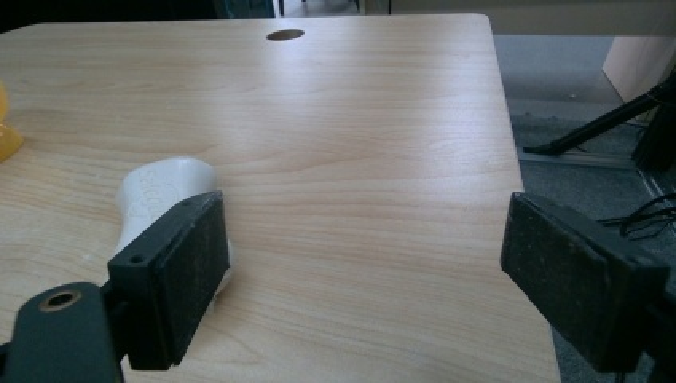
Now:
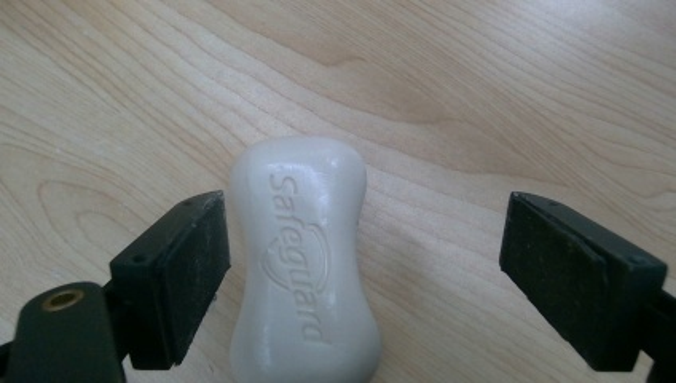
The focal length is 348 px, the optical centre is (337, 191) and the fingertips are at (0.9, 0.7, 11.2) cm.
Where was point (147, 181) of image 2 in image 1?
[54, 241]
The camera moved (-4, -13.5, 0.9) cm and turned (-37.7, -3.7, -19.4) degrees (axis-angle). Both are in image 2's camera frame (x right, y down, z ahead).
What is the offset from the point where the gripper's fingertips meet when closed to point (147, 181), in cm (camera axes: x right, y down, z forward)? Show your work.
In image 1: (54, 241)
Lens distortion: small
Corrected for the turn = (54, 241) rotated by (37.7, 3.7, 19.4) degrees = (71, -120)
Parallax in y = -120 - 181 = -301 px
Pixels from centre = -120 - 191 = -311 px
Depth = (focal length × move down - pixels from centre × move ahead) / parallax = (348 × (-13.5) - (-311) × 0.9) / (-301) = (-4698 - (-279.9)) / (-301) = -4418.1 / (-301) = 14.7 cm
Right of the camera = (x - centre x) × depth / focal length = (147 - 337) × 14.7 / 348 = -8.0 cm
Down from the camera = (y - centre y) × depth / focal length = (181 - 191) × 14.7 / 348 = -0.4 cm
Offset = (right, down, depth) - fingertips = (-8.0, -0.4, 14.7) - (0.9, 0.7, 11.2) = (-8.9, -1.1, 3.5) cm
Is that point where the fingertips would close? no
